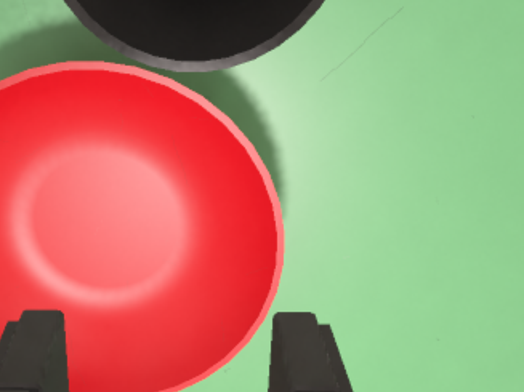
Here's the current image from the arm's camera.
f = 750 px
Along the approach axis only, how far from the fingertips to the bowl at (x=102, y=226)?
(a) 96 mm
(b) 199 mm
b

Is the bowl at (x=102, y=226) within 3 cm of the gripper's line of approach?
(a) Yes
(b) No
b

